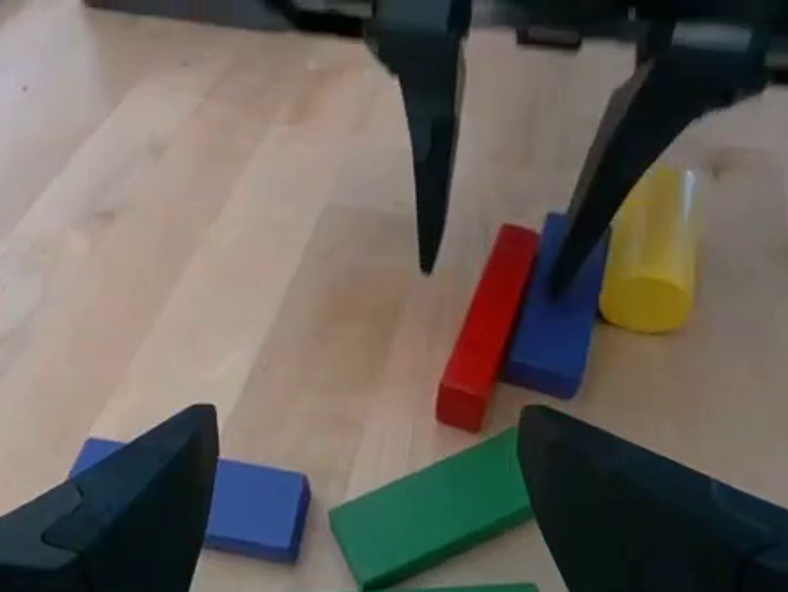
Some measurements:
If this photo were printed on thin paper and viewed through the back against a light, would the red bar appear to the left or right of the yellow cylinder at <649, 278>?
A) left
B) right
B) right
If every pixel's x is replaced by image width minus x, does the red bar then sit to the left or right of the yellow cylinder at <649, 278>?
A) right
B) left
A) right
